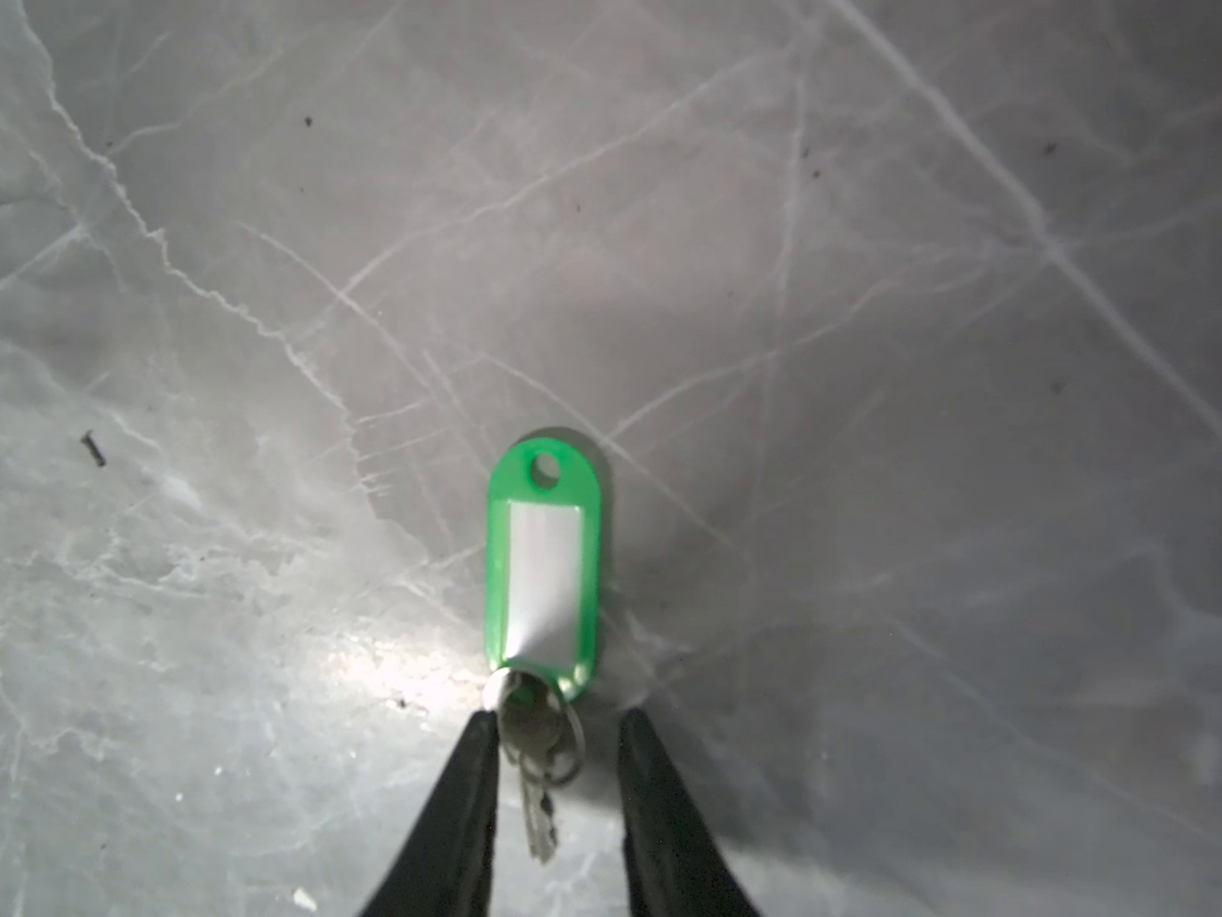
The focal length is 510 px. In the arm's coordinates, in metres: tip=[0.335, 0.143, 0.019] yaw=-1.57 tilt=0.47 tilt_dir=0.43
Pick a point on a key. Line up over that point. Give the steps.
Key: pixel (536, 818)
Where the gripper would land: (548, 732)
Gap right in the image ≈ -0.003 m
Gap up in the image ≈ -0.018 m
Image right, in the arm's axes = (cos(yaw), sin(yaw)) = (cos(-1.57), sin(-1.57)) = (0.001, -1.000)
Image up, in the arm's axes = (-sin(yaw), cos(yaw)) = (1.000, 0.001)
Move = gap right × image right + gap up × image up = -0.003 × (0.001, -1.000) + (-0.018) × (1.000, 0.001) = (-0.018, 0.003) m
Target = tip + move = (0.335, 0.143) + (-0.018, 0.003) = (0.317, 0.146) m
Length of the move = √((-0.018)² + 0.003²) = 0.018 m
Already lined up (within 0.02 m)? 0.018 < 0.02, so yes
